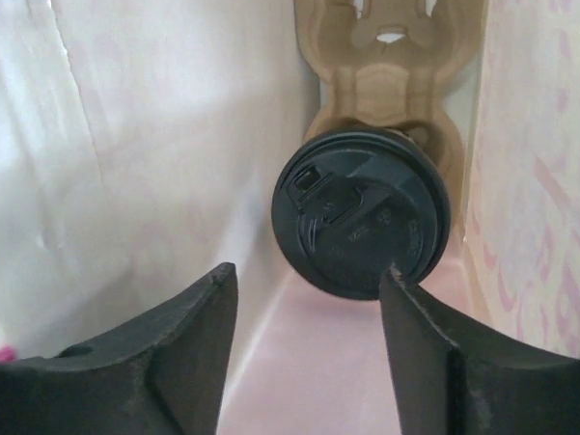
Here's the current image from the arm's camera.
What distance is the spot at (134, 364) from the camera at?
68 mm
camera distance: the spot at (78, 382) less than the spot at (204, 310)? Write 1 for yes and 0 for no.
1
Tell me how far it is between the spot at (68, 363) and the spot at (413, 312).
71 mm
